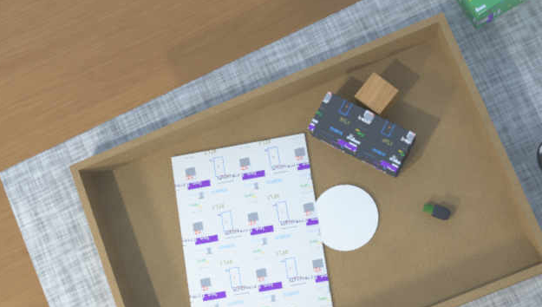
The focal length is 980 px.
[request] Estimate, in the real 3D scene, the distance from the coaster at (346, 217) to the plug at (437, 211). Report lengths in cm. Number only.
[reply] 13
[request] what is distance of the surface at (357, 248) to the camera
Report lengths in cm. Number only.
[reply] 145
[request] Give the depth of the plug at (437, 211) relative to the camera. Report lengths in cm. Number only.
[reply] 143
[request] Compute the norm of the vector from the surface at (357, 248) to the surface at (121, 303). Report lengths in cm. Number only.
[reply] 36
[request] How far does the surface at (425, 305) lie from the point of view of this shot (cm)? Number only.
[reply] 142
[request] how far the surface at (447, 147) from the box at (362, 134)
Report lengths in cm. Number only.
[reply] 14
